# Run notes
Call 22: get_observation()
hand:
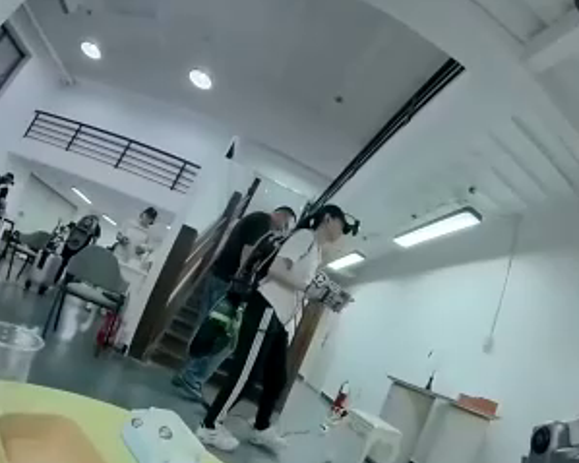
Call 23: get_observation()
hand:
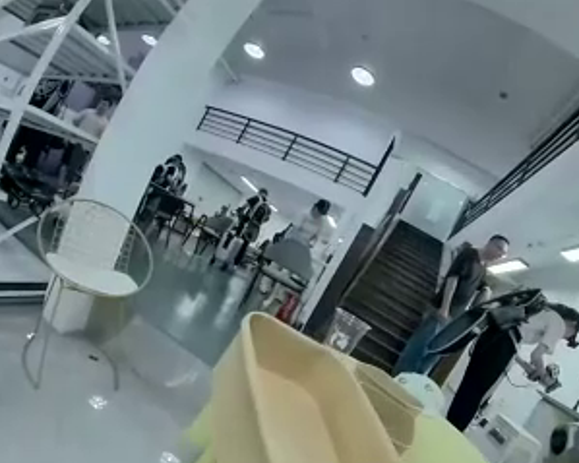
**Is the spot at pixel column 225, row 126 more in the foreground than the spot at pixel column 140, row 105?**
no

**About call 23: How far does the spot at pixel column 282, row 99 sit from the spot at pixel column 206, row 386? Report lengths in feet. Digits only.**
26.4

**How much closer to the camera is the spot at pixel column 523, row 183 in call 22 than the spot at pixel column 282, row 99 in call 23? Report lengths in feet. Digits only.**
19.4

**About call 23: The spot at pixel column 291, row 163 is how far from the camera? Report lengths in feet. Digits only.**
24.8

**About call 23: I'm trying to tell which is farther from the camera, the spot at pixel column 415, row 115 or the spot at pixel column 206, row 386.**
spot at pixel column 415, row 115

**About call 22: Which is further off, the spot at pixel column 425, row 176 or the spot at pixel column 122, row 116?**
spot at pixel column 122, row 116

